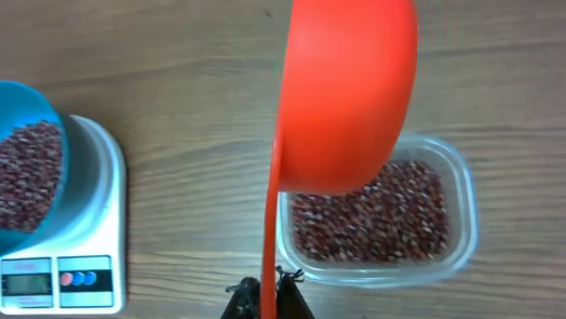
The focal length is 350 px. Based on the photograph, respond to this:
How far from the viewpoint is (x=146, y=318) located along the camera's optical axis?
1.210ft

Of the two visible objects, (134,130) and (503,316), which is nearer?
(503,316)

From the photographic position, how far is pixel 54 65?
1.459 ft

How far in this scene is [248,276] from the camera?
0.360m

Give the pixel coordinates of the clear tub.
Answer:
[460,224]

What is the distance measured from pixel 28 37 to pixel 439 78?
51.5cm

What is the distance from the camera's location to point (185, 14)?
0.427m

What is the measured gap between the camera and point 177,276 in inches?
14.63

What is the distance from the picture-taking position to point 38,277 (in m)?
0.376

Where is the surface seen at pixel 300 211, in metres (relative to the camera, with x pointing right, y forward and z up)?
(0.016, 0.324, -0.048)

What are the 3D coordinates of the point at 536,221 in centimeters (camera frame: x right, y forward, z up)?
(23.6, 32.8, -5.8)

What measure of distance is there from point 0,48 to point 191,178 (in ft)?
1.106

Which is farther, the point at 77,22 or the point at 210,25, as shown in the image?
the point at 77,22

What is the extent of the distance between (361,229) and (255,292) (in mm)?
252

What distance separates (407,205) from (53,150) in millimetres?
362

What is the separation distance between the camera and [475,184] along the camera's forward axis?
0.342 m

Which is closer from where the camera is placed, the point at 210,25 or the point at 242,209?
the point at 242,209

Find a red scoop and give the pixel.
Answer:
[349,83]

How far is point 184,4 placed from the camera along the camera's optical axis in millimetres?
429
